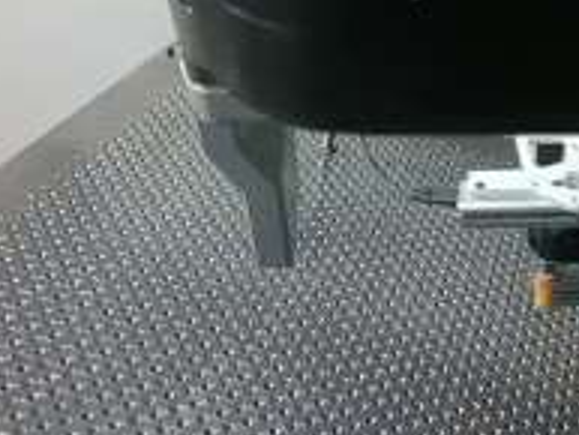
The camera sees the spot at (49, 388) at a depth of 0.652 m.
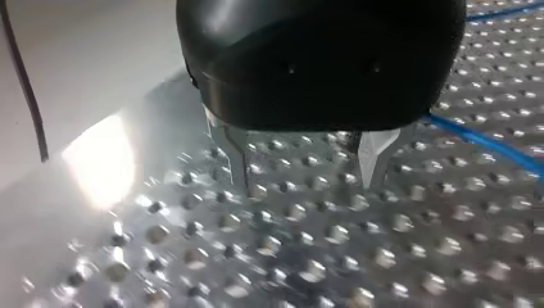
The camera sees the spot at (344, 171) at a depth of 0.185 m.
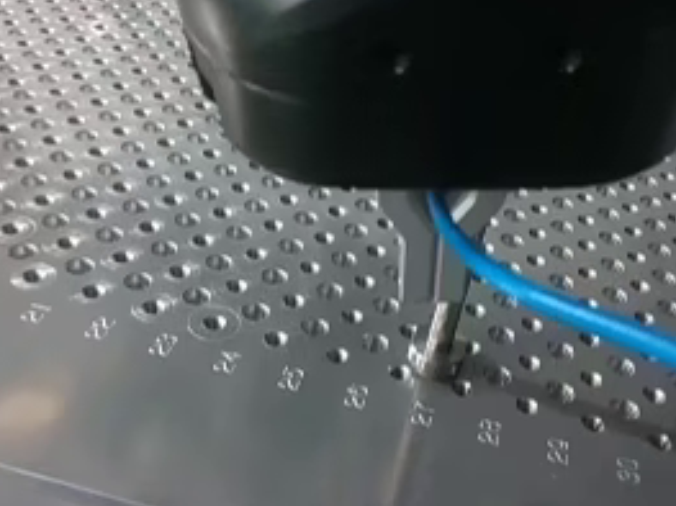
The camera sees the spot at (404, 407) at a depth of 0.228 m.
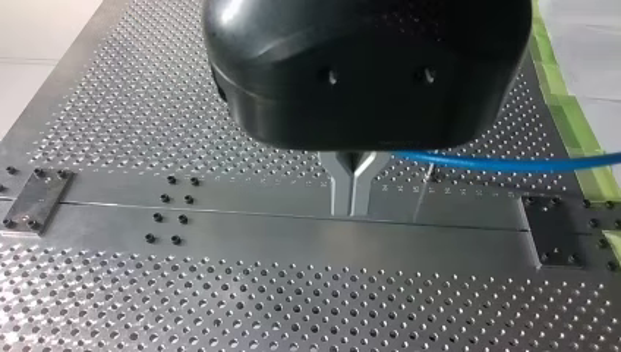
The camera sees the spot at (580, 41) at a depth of 0.810 m.
